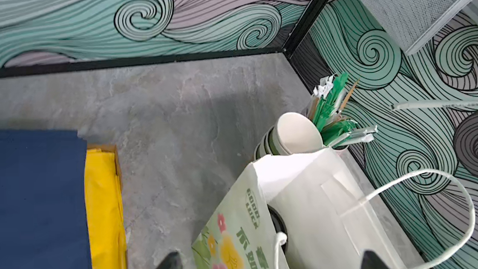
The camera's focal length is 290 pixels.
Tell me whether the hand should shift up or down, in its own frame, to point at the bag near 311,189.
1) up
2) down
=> 2
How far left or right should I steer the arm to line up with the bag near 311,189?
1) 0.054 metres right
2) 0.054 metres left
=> 1
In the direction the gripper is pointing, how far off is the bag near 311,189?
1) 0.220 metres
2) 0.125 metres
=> 1
